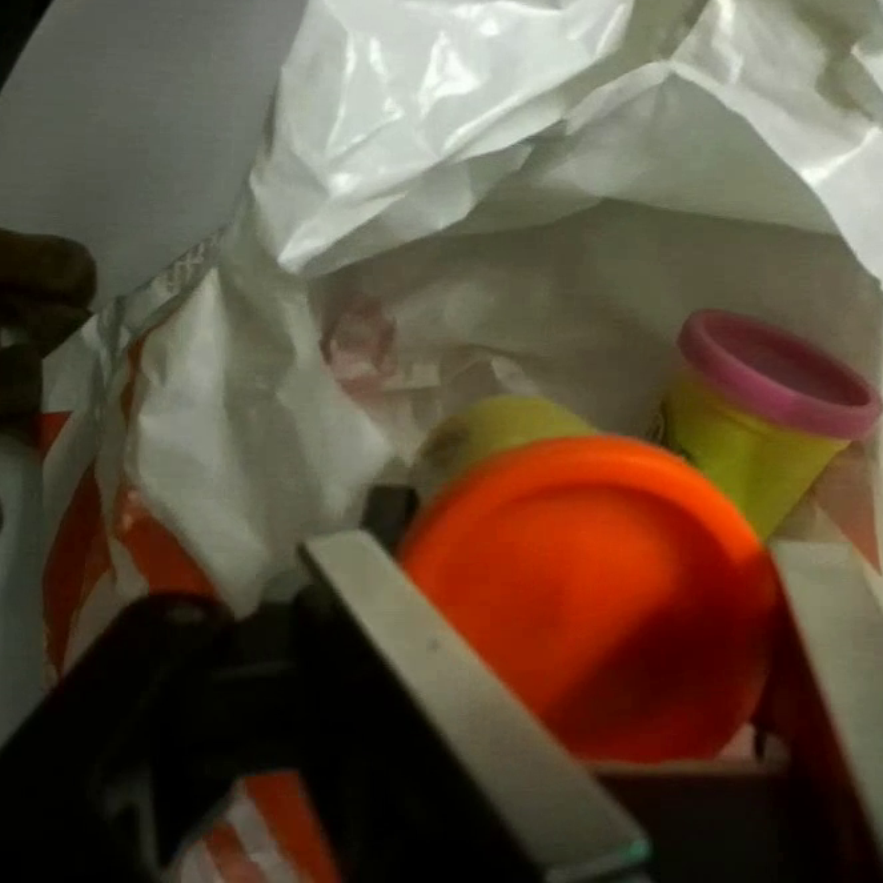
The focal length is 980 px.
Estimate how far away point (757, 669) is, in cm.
12.7
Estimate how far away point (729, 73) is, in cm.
19.1
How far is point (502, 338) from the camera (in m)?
0.325
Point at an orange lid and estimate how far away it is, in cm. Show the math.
Location: (586, 558)
Opposite edges: (491, 458), (742, 725)
Size in the image = √((742 − 491)² + (725 − 458)²) = 366 px
Physical size ≈ 4.9 cm
Depth = focal length × physical size / size in the image = 980 × 4.9 / 366 = 13.1 cm
